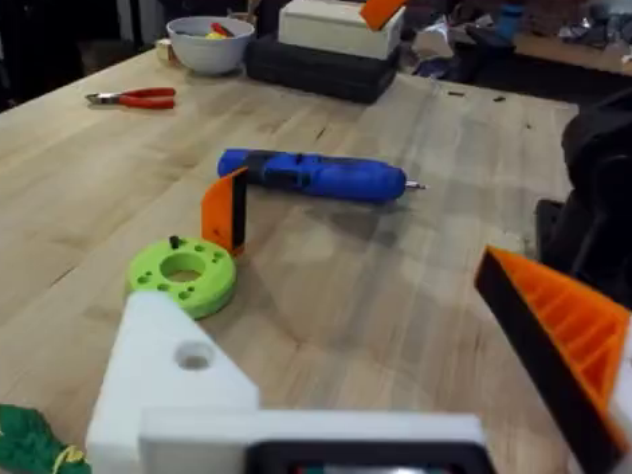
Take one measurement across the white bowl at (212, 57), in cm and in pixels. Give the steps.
True size ≈ 12.4 cm
Opposite edges: (172, 45), (246, 45)
Size in the image = 246 − 172 = 74 px
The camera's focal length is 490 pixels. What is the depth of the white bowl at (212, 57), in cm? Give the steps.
Depth = focal length × true size / size in the image = 490 × 12.4 / 74 = 82.1 cm
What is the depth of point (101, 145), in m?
0.63
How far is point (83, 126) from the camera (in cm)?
67.1
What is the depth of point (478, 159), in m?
0.64
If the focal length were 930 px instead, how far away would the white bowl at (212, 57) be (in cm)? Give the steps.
Depth = focal length × true size / size in the image = 930 × 12.4 / 74 = 155.8 cm
